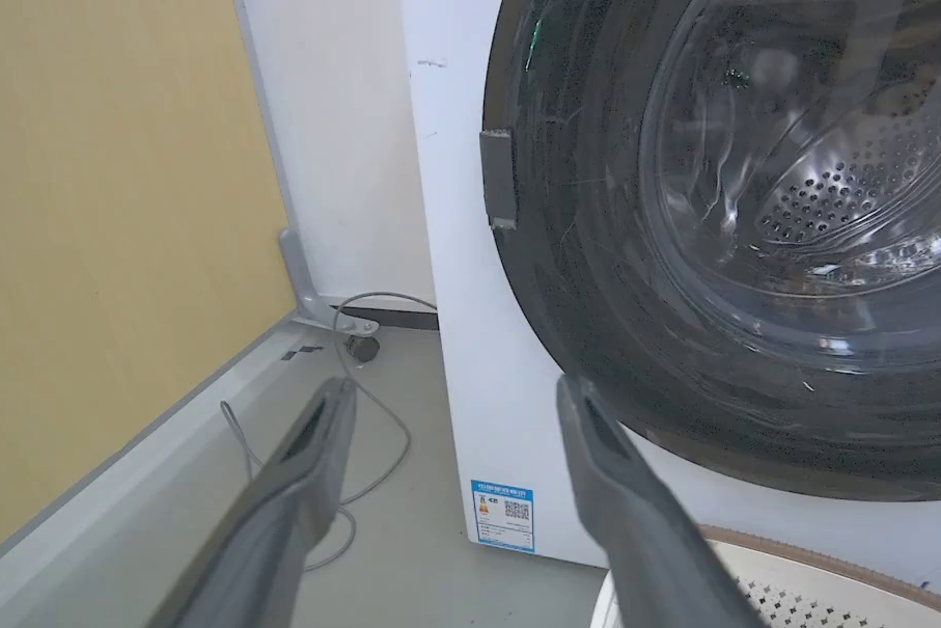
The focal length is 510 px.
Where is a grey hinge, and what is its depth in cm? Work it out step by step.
Pixel: (496, 176)
Edge pixels: (494, 131), (502, 229)
Size in pixels = sqrt((502 - 494)**2 + (229 - 131)**2) = 98 px
Real size ~ 6.1 cm
Distance from the camera = focal length * real size / size in pixels = 510 * 6.1 / 98 = 31.7 cm
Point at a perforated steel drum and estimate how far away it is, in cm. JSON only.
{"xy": [843, 176], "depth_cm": 34.1}
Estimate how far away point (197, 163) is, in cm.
83.0
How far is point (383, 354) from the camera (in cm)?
108.5
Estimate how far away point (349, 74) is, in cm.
89.0
